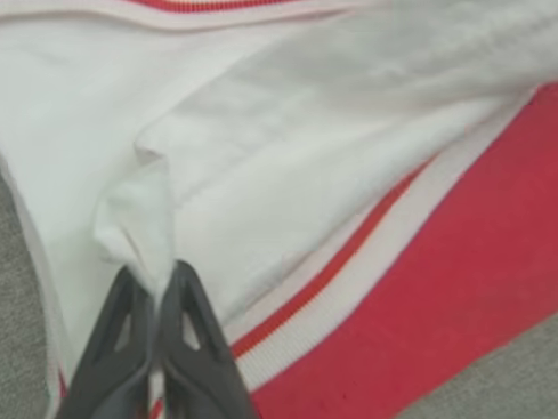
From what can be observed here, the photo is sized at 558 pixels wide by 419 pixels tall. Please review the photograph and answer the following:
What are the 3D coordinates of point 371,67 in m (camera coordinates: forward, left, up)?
(0.149, -0.022, 0.035)

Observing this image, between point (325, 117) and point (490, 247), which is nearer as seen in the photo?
point (325, 117)

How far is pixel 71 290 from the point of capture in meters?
0.118

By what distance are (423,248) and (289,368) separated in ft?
0.164

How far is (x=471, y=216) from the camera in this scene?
169 millimetres

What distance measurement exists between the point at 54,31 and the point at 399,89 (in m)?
0.088

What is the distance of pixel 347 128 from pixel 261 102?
2.3 centimetres

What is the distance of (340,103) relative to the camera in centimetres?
14.9

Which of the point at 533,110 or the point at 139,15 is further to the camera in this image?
the point at 533,110

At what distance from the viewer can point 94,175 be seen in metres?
0.128

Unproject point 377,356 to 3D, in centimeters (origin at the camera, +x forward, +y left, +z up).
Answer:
(15.4, -2.5, -3.9)

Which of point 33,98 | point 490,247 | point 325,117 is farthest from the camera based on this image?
point 490,247

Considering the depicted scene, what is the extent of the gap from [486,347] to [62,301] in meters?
0.116

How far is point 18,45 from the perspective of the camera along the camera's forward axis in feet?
0.423

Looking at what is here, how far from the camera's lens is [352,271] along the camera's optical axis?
0.504 ft

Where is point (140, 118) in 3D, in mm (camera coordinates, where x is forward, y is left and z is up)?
(136, 34, 23)

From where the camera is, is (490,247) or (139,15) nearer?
(139,15)

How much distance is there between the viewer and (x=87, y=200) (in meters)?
0.125

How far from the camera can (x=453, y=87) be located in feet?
0.512

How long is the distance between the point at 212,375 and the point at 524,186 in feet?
0.416

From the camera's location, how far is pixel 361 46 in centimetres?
14.7

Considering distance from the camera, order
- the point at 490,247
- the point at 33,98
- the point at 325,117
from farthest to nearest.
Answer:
the point at 490,247
the point at 325,117
the point at 33,98
